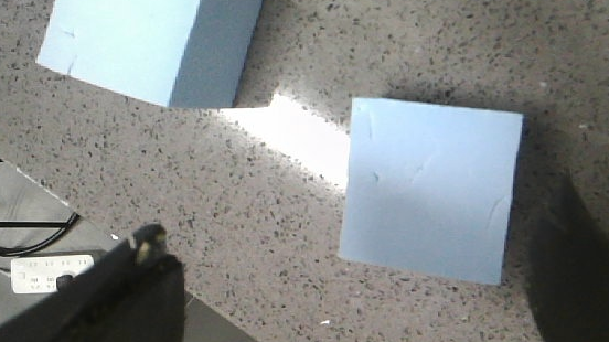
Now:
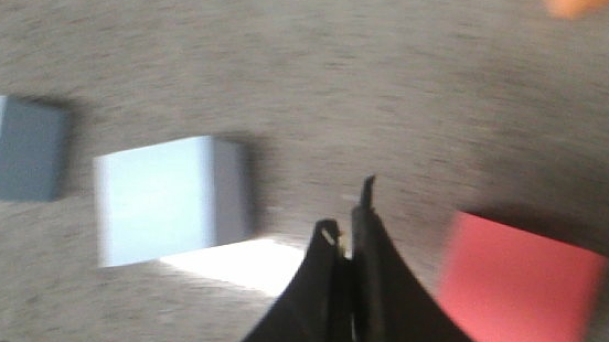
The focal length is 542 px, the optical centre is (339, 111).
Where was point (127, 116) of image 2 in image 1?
[356, 21]
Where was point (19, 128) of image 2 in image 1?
[223, 5]
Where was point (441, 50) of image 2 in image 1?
out of view
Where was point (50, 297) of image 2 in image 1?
[206, 226]
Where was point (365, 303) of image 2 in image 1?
on the gripper
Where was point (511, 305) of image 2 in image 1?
out of view
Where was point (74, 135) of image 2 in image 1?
[276, 25]
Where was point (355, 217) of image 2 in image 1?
on the gripper
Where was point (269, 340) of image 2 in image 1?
on the gripper
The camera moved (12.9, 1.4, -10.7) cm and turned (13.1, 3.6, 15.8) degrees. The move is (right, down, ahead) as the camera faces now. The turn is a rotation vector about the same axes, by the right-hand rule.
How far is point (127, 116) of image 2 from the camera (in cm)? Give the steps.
Match in image 1: (356, 21)
Lens distortion: small
Corrected for the turn = (356, 21) rotated by (-13.1, -3.6, -15.8) degrees = (314, 148)
Shift in x = 314 − 127 = 187 px
Pixels from centre = 314 − 339 = -25 px
Depth = (focal length × move right − pixels from centre × move ahead) ÷ shift = (542 × 12.9 − (-25) × (-10.7)) ÷ 187 = (6991.8 − 267.5) ÷ 187 = 6724.3 ÷ 187 = 36.0 cm
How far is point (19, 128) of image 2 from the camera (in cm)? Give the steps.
Match in image 1: (223, 5)
Lens distortion: small
Corrected for the turn = (223, 5) rotated by (-13.1, -3.6, -15.8) degrees = (181, 168)
Shift in x = 181 − 19 = 162 px
Pixels from centre = 181 − 339 = -158 px
Depth = (focal length × move right − pixels from centre × move ahead) ÷ shift = (542 × 12.9 − (-158) × (-10.7)) ÷ 162 = (6991.8 − 1690.6) ÷ 162 = 5301.2 ÷ 162 = 32.7 cm
